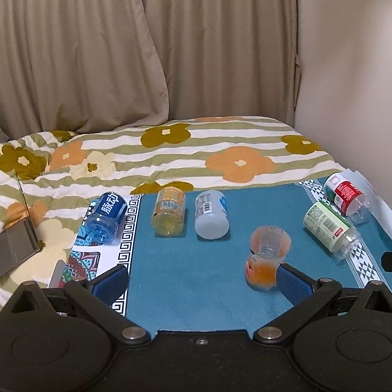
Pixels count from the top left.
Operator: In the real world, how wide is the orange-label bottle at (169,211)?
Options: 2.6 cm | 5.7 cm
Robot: 5.7 cm
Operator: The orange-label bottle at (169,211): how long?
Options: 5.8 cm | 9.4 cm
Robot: 9.4 cm
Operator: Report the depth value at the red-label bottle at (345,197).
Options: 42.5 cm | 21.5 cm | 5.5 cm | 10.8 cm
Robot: 42.5 cm
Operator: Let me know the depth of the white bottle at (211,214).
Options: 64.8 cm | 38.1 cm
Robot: 38.1 cm
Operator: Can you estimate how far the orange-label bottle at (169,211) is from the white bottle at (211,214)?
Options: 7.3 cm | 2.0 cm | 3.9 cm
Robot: 7.3 cm
